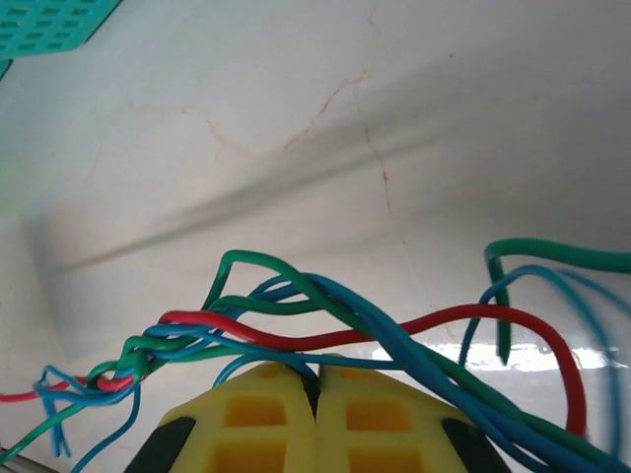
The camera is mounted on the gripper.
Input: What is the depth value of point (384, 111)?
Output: around 0.128 m
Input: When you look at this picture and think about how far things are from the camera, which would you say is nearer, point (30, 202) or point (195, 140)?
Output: point (195, 140)
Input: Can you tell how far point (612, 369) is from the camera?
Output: around 0.107 m
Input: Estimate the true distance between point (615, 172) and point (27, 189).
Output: around 0.369 m
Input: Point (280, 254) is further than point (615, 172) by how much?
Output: around 0.070 m
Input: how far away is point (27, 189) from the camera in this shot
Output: around 0.305 m
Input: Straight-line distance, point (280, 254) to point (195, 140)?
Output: around 0.069 m
